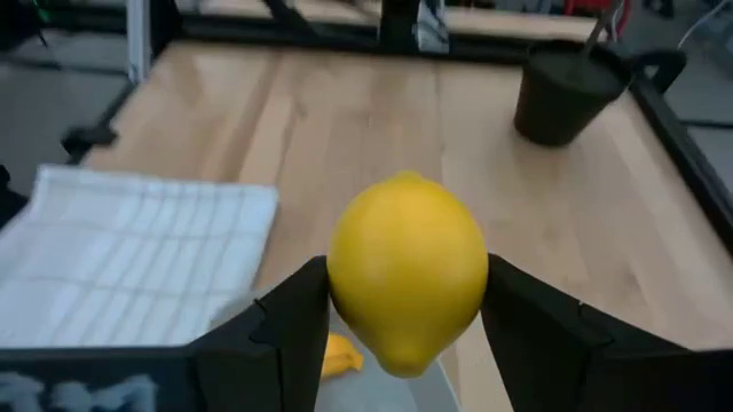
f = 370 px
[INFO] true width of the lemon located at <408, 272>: 1.6 inches
